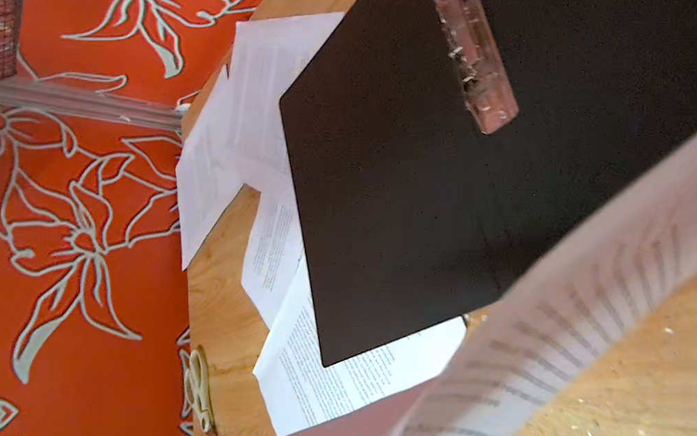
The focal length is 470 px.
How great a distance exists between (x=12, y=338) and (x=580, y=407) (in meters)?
0.811

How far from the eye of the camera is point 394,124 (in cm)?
40.9

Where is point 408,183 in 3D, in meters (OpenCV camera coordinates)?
(0.052, -0.028, 0.391)

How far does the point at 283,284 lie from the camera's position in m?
0.565

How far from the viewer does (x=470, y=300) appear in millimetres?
333

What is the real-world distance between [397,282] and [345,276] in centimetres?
7.8

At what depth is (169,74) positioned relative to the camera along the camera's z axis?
0.851 m

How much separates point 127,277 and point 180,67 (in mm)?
363

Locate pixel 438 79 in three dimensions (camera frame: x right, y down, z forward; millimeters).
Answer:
(73, -105, 368)

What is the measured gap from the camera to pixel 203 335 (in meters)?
0.780

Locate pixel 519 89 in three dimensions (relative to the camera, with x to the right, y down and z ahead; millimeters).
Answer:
(116, -81, 305)

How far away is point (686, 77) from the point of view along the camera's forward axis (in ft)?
0.737

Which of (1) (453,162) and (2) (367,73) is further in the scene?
(2) (367,73)

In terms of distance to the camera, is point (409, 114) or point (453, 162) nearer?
point (453, 162)

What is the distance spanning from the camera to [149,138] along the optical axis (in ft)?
3.112

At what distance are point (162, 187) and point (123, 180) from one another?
0.068m

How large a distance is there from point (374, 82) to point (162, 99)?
2.065 ft

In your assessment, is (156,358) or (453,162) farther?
(156,358)

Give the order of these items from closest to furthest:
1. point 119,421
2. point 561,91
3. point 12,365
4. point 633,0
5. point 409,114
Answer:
1. point 633,0
2. point 561,91
3. point 409,114
4. point 12,365
5. point 119,421

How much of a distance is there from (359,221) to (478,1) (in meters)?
0.206

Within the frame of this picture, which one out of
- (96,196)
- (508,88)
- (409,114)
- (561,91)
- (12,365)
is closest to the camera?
(561,91)

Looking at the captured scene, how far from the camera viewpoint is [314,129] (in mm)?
519

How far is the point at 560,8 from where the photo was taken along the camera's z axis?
282 mm
